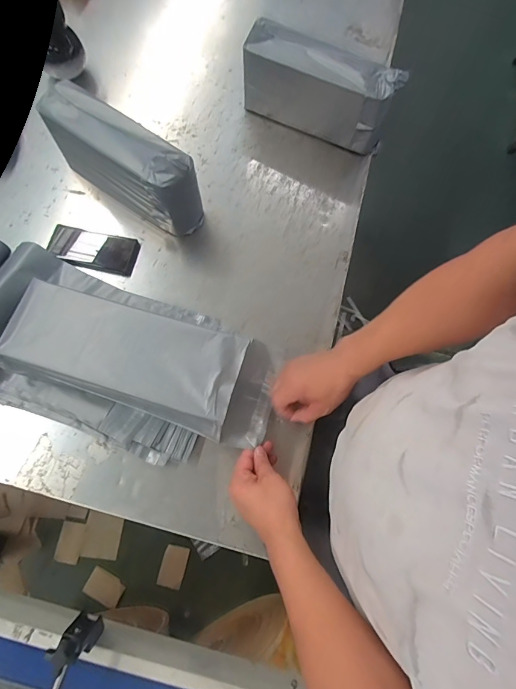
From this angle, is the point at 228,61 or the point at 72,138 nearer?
the point at 72,138

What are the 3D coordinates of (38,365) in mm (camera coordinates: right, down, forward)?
(-324, 32, 549)

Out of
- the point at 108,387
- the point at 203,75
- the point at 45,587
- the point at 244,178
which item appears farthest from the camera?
the point at 45,587

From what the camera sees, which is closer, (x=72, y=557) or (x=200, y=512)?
(x=200, y=512)

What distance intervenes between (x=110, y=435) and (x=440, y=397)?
1.596ft

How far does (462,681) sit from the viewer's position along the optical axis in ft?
0.678

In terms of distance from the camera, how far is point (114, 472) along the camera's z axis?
1.988ft

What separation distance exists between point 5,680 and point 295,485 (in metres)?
0.542

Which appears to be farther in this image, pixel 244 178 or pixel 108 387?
pixel 244 178

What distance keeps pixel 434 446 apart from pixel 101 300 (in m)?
0.498

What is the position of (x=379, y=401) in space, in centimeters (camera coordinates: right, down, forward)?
(13.5, 6.3, 41.4)

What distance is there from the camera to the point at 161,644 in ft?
2.368

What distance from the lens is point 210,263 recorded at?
0.729 meters

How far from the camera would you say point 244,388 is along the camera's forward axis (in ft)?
2.074

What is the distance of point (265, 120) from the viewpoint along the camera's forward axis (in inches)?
33.22

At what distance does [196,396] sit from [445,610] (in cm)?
37.6

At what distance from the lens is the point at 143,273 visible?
0.713 meters

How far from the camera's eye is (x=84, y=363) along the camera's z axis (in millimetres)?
546

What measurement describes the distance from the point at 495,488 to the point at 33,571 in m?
1.544

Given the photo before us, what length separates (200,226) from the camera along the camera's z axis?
0.758 m

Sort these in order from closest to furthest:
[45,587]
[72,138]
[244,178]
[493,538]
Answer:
[493,538] → [72,138] → [244,178] → [45,587]

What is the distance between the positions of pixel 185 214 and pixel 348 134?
0.385 m

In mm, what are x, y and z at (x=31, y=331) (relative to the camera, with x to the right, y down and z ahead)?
(-340, -19, 558)
